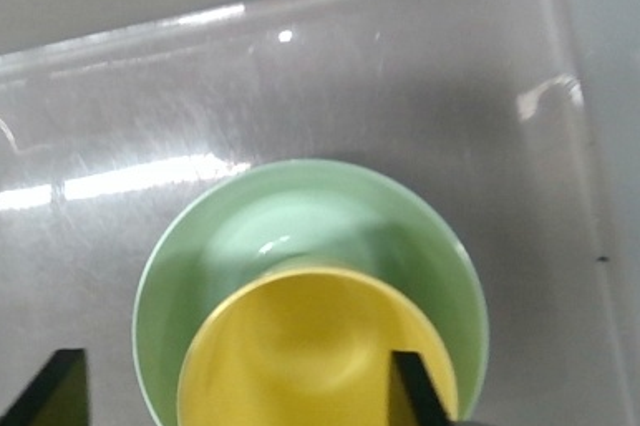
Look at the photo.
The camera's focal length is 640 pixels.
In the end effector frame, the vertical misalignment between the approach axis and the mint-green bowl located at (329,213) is 3.3 centimetres up.
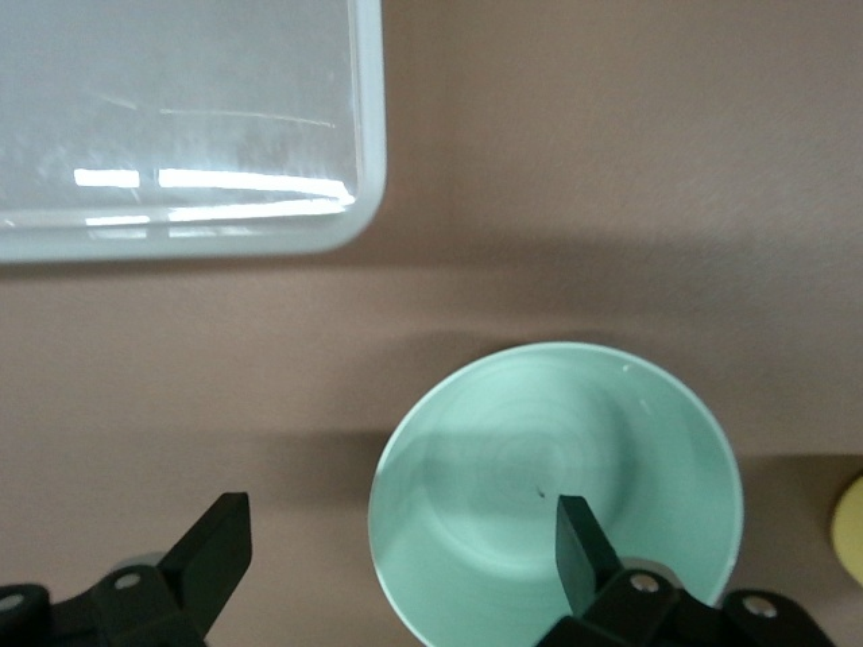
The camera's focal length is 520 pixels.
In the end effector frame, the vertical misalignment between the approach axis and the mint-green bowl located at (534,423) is 2.1 centimetres up.
